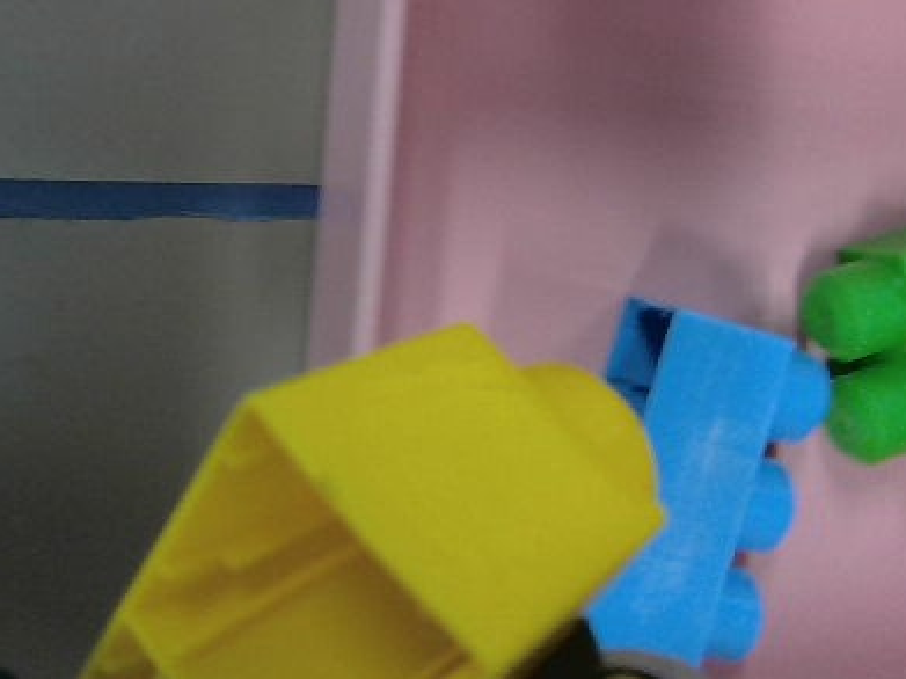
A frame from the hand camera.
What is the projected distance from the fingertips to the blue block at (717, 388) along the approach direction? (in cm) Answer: 11.6 cm.
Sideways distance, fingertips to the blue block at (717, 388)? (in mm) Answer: 71 mm right.
